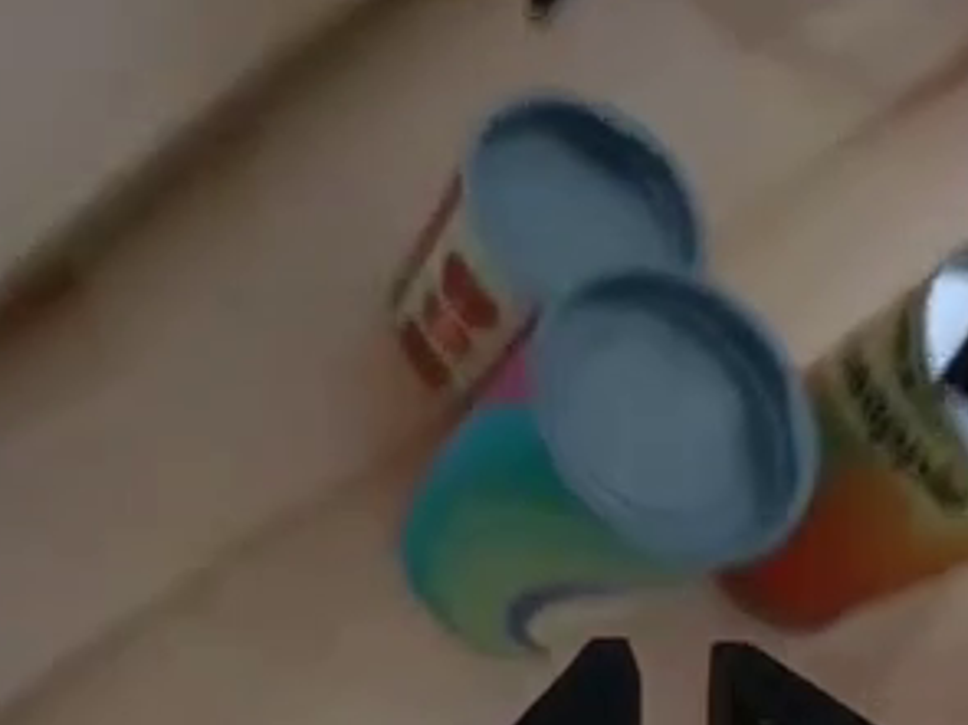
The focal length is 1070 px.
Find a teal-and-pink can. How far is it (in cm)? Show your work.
Position in the image: (625, 470)
Opposite edges: (538, 321), (647, 585)
Size in the image = sqrt((647 - 538)^2 + (585 - 321)^2) = 286 px
Actual size ≈ 5.4 cm
Distance = focal length * actual size / size in the image = 1070 * 5.4 / 286 = 20.2 cm
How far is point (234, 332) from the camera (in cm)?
26.2
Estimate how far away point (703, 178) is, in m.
0.353
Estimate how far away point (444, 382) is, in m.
0.276
